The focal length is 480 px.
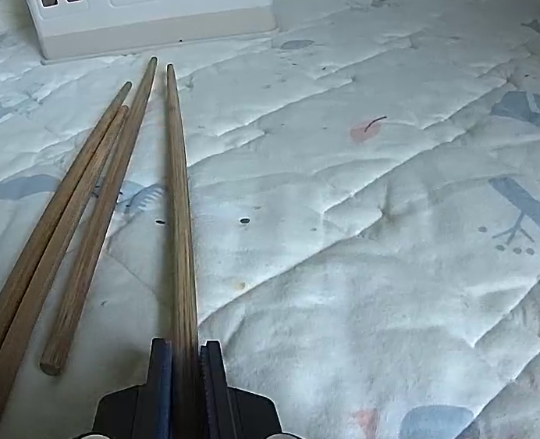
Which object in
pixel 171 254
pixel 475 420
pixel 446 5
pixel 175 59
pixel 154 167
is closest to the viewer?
pixel 475 420

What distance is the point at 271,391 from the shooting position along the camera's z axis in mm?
118

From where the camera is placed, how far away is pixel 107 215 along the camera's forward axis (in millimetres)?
176

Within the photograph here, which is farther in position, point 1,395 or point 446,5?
point 446,5

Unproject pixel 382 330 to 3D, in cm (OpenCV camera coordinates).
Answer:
(3.3, 3.1, 13.1)

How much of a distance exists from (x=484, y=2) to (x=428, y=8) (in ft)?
0.238

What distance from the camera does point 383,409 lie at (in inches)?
4.40

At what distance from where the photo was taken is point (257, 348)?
0.424 ft

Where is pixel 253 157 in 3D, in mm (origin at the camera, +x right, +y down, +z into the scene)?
(-7, -26, 204)

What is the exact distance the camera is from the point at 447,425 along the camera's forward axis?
0.350 feet

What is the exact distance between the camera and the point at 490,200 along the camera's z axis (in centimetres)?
17.0

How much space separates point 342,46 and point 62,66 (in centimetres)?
20.4

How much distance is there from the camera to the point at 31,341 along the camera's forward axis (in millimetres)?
133

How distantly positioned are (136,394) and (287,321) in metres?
0.055

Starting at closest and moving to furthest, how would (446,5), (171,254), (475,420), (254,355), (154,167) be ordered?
1. (475,420)
2. (254,355)
3. (171,254)
4. (154,167)
5. (446,5)

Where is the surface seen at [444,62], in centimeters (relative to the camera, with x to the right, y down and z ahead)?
(11.3, -9.7, 27.7)

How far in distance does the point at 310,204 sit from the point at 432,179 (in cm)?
5.2

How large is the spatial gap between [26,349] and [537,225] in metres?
0.180

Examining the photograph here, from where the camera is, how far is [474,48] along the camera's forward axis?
0.297 meters

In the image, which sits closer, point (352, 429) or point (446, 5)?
point (352, 429)

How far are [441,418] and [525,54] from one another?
0.913 ft

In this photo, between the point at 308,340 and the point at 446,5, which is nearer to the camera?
the point at 308,340

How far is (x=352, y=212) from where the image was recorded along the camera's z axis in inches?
6.75
